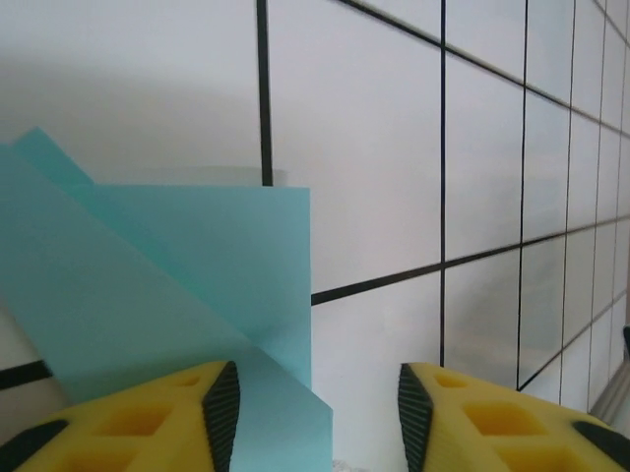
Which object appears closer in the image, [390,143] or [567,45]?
[390,143]

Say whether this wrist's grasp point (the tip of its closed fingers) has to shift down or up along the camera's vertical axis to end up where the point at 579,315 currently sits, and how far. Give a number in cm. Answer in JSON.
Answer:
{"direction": "down", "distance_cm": 3.8}

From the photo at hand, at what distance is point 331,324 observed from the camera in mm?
135

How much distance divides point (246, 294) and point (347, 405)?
0.066 metres

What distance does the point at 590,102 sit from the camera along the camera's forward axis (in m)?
0.348

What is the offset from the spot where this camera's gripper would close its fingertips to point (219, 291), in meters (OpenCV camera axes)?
(-0.026, -0.020, 0.007)

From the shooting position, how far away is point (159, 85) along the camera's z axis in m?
0.091

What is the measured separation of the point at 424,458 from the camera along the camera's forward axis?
7.9cm

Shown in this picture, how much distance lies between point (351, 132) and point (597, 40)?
35.4cm

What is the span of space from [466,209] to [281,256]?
12.2 cm

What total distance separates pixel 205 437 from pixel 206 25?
3.75 inches

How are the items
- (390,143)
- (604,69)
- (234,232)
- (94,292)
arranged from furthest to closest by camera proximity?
(604,69)
(390,143)
(234,232)
(94,292)

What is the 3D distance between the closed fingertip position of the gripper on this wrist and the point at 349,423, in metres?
0.063

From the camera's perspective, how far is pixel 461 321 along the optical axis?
0.200 metres

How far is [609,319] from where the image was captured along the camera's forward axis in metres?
0.457

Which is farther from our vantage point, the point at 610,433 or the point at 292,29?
the point at 292,29

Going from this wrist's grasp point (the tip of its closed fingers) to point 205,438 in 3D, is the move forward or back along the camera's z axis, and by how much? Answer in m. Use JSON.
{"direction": "back", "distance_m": 0.020}

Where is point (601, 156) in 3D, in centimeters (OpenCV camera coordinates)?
(29.1, -8.2, 38.8)

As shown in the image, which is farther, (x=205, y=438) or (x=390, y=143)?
(x=390, y=143)

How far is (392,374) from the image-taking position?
0.161 meters

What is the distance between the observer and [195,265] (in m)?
0.096

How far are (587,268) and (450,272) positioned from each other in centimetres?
27.0

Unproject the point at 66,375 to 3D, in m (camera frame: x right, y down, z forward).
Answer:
(-0.051, 0.028, 0.080)

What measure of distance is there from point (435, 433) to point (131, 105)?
0.305 ft

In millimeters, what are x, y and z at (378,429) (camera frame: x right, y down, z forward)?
(26, 77, 157)

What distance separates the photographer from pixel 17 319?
0.074m

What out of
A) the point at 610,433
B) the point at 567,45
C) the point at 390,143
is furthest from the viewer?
the point at 567,45
